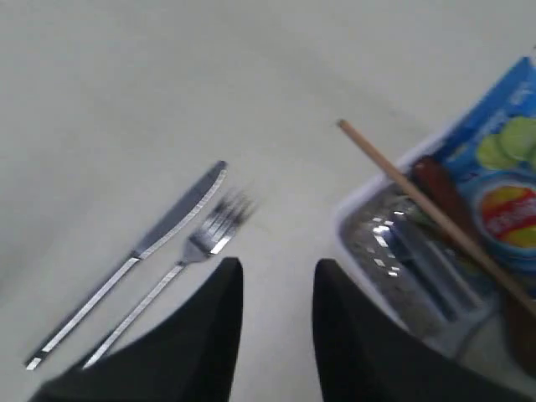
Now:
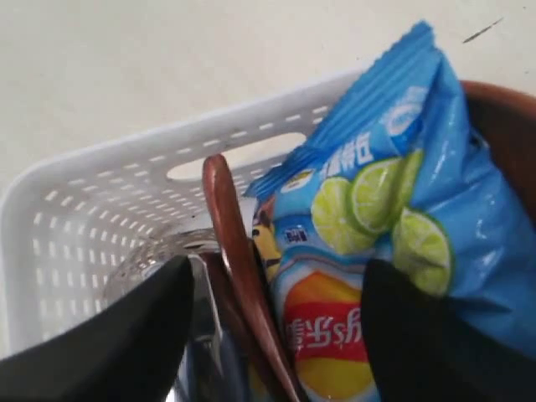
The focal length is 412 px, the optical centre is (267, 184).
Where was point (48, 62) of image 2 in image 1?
[265, 78]
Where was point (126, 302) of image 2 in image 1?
on the gripper
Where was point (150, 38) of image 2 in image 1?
[333, 58]
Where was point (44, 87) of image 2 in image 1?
[265, 94]
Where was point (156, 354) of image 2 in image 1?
on the gripper
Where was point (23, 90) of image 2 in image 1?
[251, 97]
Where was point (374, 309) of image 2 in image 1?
on the gripper
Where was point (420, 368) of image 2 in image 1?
on the gripper
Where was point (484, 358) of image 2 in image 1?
on the gripper
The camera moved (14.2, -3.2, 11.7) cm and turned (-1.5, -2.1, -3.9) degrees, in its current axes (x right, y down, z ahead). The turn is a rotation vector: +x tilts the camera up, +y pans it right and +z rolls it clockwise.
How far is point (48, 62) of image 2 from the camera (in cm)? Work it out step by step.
Same point in image 1: (265, 78)
Lens distortion: small
Without the rotation = (265, 78) rotated by (1.5, 2.1, 3.9) degrees = (288, 67)
Parallax in x = 288 - 48 = 240 px
Pixels from centre = 288 - 267 = 21 px
Depth = (focal length * move right - pixels from centre * move ahead) / parallax = (412 * 14.2 - 21 * 11.7) / 240 = (5850.4 - 245.7) / 240 = 5604.7 / 240 = 23.4 cm
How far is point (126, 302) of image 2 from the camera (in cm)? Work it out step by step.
Same point in image 1: it moves with the camera, so can't triangulate
Depth: about 8.7 cm
